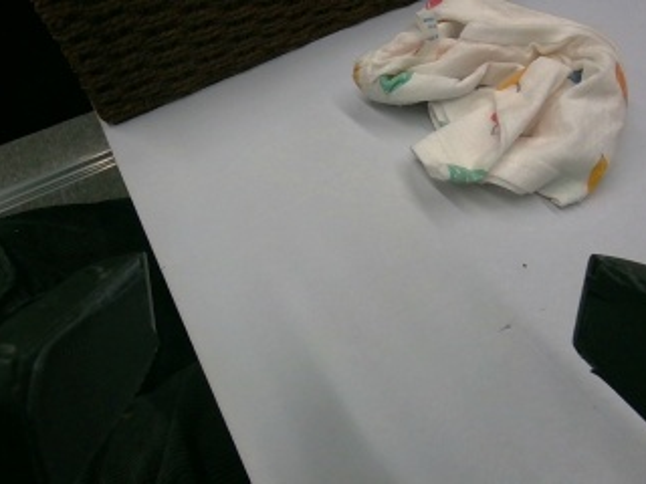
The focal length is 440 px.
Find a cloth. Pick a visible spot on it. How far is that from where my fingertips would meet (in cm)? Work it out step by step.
Where the fingertips would meet: at (361, 267), depth ~ 11.2 cm
Cloth: at (515, 73), depth ~ 25.6 cm
Ahead = object depth - fingertip depth = 25.6 - 11.2 = 14.4 cm
Right of the fingertips ~ 10.2 cm
Down from the fingertips ~ -10.5 cm
Distance = sqrt(ahead**2 + right**2 + down**2) = sqrt(14.4**2 + 10.2**2 + (-10.5)**2) = 20.5 cm
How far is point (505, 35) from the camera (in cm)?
26.4
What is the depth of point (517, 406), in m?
0.165
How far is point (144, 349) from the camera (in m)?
0.081
